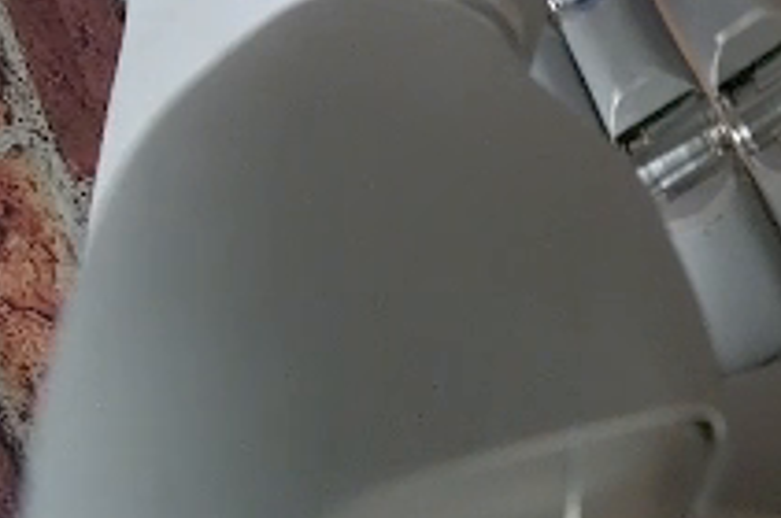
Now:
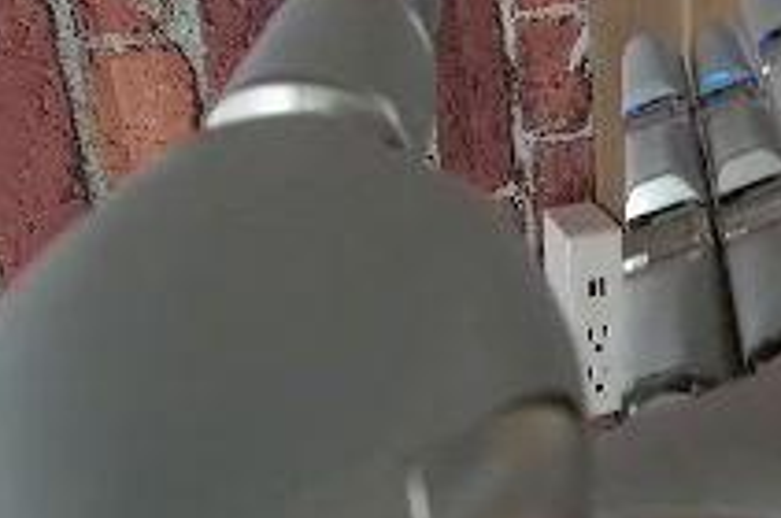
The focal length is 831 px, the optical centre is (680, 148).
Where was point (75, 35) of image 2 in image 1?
out of view
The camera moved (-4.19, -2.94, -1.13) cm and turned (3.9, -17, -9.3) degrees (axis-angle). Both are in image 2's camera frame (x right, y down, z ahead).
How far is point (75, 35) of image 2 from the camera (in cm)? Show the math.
Same point in image 1: out of view, so can't triangulate
Depth ≈ 52.1 cm
